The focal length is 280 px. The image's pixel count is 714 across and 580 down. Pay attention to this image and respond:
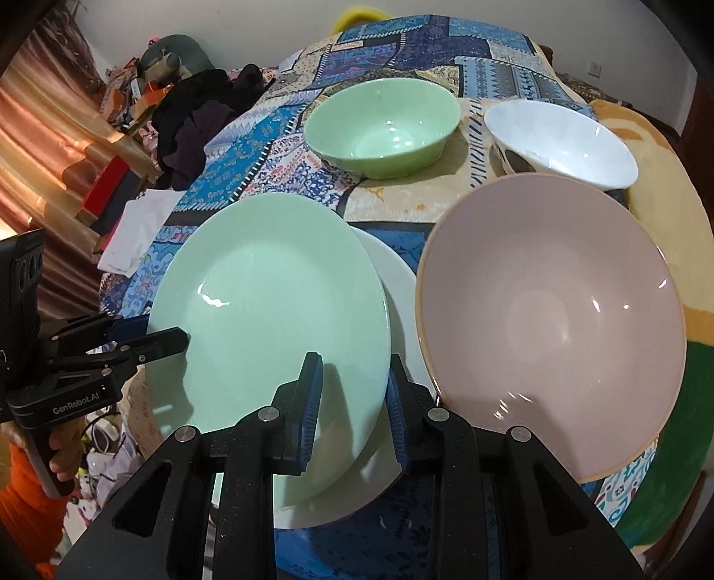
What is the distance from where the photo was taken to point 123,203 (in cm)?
76.4

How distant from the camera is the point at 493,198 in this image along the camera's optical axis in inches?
5.00

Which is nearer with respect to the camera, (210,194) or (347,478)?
(347,478)

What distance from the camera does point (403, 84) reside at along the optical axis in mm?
220

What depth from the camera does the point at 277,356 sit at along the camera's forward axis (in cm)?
14.1

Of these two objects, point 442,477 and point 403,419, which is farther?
point 403,419

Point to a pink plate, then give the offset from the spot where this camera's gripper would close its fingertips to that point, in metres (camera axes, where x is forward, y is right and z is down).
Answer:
(549, 321), offset (-0.001, 0.115, -0.022)

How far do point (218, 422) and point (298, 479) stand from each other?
0.215 feet

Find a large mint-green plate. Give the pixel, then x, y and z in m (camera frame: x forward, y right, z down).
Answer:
(268, 321), at (0.150, -0.045, 0.014)

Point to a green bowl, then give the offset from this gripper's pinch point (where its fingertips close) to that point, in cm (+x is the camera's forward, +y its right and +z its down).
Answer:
[382,127], offset (12.5, 3.4, -21.7)

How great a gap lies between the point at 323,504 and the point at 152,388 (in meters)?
0.137

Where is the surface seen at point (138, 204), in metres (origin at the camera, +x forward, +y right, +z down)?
(0.638, -0.655, -0.286)

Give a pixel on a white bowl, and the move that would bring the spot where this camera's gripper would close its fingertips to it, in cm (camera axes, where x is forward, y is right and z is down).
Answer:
(562,143), offset (4.4, 20.5, -18.4)

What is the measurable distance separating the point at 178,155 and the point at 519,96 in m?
0.716

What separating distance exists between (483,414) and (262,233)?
15.4 centimetres

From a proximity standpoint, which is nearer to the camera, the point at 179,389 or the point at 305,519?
the point at 305,519

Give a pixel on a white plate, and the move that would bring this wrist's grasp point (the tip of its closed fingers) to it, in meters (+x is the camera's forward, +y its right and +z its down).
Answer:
(397, 312), offset (0.006, 0.023, -0.028)

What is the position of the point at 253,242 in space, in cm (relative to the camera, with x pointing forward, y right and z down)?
(16.4, -6.0, -3.4)

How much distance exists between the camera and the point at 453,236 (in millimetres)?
126

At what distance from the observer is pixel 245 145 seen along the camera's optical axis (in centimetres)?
39.1

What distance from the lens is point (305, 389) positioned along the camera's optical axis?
0.092 m

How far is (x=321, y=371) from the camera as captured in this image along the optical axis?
11.3 cm
